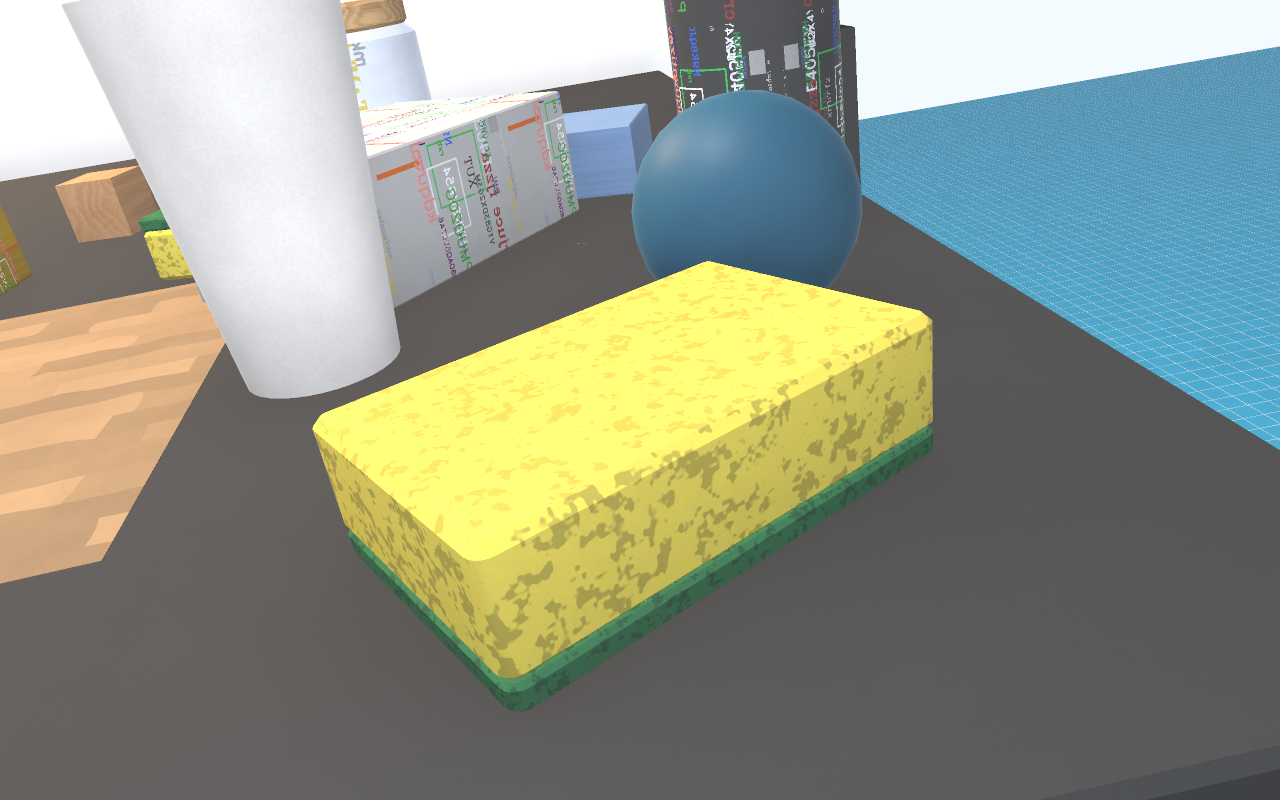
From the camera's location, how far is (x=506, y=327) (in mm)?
308

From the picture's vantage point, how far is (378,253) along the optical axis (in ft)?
0.930

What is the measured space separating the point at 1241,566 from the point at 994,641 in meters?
0.046

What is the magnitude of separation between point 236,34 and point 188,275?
225 millimetres

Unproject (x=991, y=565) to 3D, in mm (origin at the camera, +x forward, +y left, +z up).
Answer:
(164, -62, -29)

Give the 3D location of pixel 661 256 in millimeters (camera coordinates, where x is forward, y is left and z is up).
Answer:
(256, -6, 40)

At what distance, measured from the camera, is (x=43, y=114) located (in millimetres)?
820

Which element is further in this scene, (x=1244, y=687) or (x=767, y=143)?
(x=767, y=143)

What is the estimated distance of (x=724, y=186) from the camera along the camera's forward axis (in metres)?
0.239

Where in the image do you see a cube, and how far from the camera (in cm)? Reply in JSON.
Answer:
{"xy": [106, 203], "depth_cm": 52.6}

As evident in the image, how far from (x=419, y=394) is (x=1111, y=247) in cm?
285.5

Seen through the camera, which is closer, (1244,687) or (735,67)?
(1244,687)

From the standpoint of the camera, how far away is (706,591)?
0.544 feet

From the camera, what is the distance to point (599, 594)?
0.150 m

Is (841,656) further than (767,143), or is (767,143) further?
(767,143)

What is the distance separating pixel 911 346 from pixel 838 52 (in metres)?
0.204

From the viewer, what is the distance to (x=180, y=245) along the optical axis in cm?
26.4

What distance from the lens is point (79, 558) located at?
211 mm
